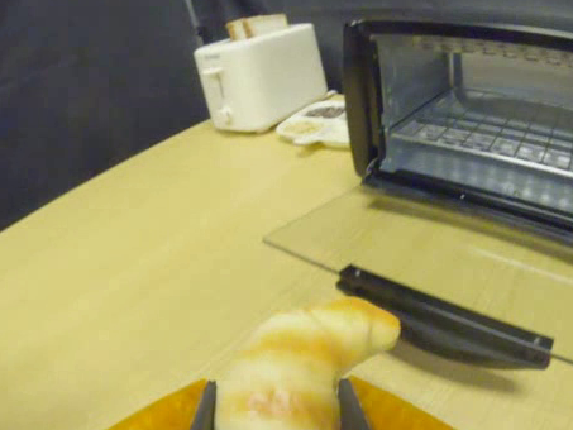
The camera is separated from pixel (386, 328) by 148 mm.
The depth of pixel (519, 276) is 279 mm.
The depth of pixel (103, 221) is 451 mm.
